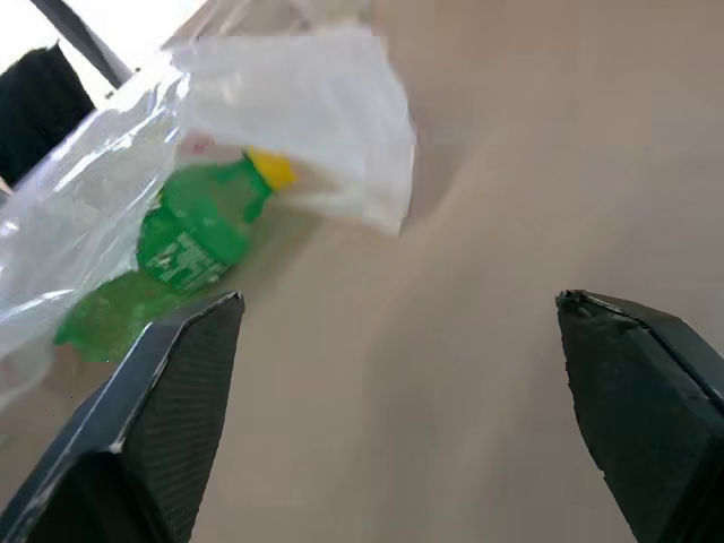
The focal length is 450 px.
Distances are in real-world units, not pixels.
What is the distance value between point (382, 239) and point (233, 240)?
0.087m

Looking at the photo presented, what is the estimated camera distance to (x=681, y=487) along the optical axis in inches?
2.38

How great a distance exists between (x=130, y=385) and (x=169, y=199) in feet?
0.580

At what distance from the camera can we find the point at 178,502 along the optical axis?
0.211 feet

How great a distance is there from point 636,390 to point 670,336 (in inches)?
0.40

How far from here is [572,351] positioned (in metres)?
0.091

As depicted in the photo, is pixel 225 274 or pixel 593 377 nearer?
pixel 593 377

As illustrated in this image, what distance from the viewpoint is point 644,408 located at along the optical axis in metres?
0.067

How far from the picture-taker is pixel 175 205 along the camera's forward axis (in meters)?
0.221

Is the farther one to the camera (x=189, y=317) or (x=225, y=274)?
(x=225, y=274)

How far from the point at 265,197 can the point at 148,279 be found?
0.076 metres

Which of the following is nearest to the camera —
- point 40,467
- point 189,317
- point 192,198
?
point 40,467

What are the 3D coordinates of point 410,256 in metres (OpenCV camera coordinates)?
(0.023, -0.006, 0.192)

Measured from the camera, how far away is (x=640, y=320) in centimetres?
7.4

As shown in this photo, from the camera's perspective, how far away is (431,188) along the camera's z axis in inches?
8.40

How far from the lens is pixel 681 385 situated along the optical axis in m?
0.061

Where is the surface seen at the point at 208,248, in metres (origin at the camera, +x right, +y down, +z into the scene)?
(-0.077, -0.012, 0.234)

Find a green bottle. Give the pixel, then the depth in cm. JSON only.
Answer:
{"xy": [186, 233], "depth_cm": 22.5}
